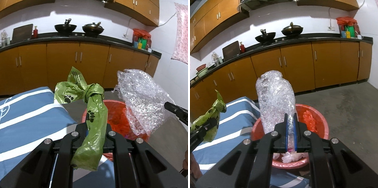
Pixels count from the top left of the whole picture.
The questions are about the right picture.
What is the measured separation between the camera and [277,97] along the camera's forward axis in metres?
0.145

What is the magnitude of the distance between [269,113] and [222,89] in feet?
4.862

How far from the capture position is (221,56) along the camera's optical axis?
143.1cm

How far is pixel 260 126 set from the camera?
0.344 metres

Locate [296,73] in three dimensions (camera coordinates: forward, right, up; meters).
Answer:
(1.110, 0.154, 0.257)

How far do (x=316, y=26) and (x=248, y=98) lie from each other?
62.36 inches

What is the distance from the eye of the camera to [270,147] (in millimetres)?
62

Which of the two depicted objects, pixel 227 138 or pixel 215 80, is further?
pixel 215 80

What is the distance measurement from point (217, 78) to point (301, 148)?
60.71 inches

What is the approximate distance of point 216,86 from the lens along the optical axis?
1.195 meters

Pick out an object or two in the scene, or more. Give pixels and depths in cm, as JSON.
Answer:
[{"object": "red basin", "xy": [322, 127], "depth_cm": 27.4}, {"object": "striped blue desk", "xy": [237, 115], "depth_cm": 40.6}]

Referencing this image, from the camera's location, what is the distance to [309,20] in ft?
3.670

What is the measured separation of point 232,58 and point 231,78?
0.288 m

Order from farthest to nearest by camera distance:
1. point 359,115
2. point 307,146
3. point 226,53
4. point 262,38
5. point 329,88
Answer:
point 226,53, point 329,88, point 262,38, point 359,115, point 307,146

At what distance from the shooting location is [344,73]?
1.069 m

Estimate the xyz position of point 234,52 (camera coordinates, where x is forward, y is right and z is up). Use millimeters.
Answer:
(1378, -947, 774)

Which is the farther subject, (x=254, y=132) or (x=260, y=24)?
(x=260, y=24)

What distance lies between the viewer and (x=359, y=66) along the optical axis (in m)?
0.964
